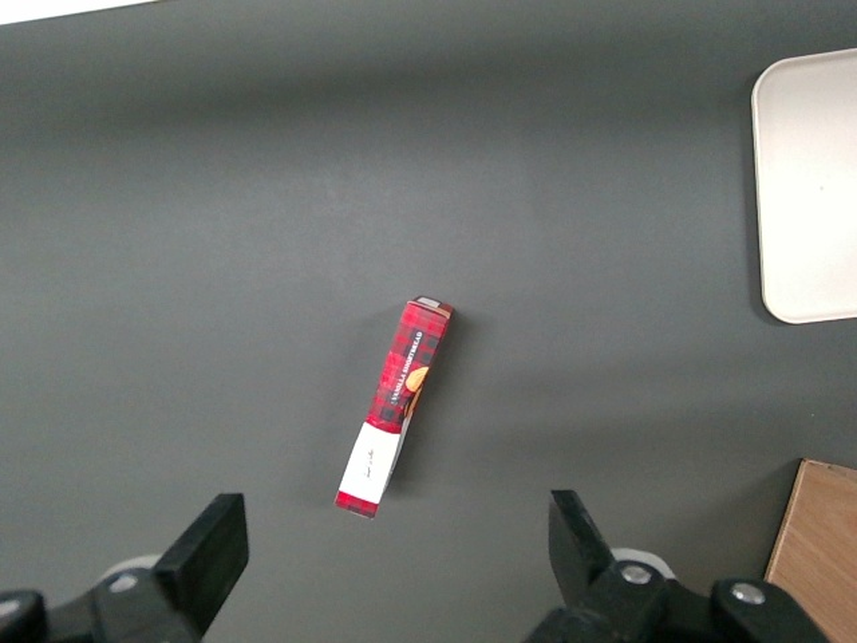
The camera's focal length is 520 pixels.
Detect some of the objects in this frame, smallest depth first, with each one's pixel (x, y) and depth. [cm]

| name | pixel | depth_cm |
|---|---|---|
| red plaid box | [423, 323] | 48.0 |
| white tray | [805, 109] | 51.8 |

